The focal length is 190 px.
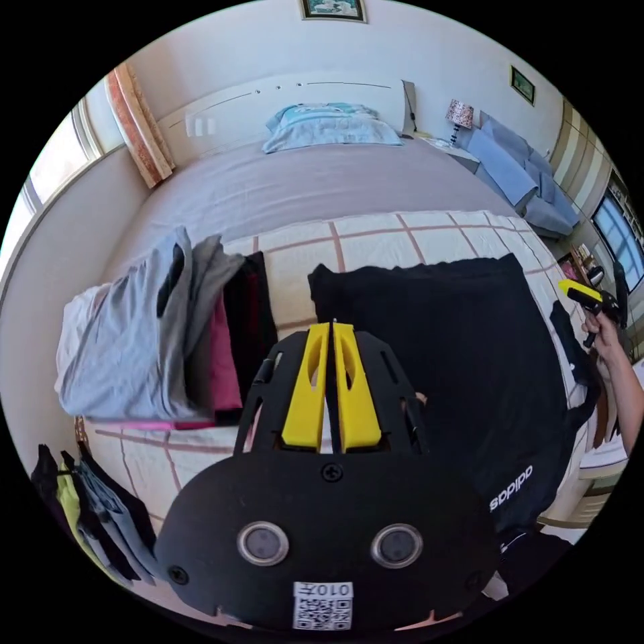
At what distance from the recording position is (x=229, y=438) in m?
0.258

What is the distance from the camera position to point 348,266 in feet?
1.197

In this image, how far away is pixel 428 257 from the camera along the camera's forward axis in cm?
36.4

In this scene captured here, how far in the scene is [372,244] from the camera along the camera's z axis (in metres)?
0.387

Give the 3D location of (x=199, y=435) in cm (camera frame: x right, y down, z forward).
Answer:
(-21.9, 18.9, 25.9)

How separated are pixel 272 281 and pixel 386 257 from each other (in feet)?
0.800

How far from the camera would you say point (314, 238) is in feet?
1.298

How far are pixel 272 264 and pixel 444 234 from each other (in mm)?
419

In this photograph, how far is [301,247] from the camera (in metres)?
0.387

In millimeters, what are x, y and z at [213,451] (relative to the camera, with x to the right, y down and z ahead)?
(-188, 210, 250)

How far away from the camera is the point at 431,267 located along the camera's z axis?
0.342 meters

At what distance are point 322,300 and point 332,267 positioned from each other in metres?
0.088

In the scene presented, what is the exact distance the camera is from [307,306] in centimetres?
33.5

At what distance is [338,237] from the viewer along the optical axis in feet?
1.301

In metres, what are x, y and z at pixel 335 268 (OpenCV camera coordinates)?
(0.025, -0.119, 0.363)

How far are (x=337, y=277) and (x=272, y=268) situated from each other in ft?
0.455

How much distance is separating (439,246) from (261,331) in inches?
16.82
